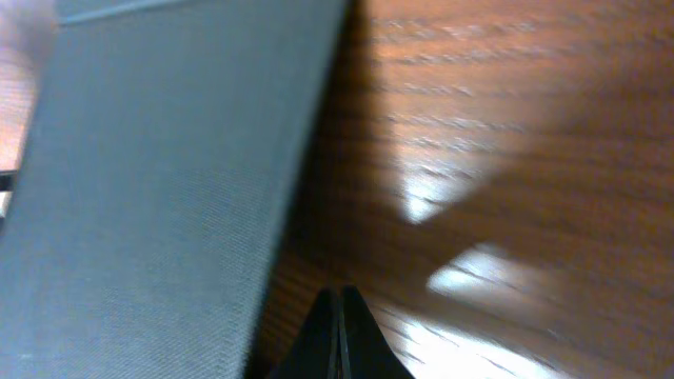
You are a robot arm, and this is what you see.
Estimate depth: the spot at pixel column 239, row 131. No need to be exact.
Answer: Roughly 9 cm
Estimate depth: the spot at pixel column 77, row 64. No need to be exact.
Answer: Roughly 16 cm
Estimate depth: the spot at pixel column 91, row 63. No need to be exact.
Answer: Roughly 15 cm
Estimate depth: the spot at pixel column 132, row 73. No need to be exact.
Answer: Roughly 13 cm
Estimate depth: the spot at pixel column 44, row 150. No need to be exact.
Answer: Roughly 16 cm
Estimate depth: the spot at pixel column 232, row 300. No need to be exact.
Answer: Roughly 8 cm
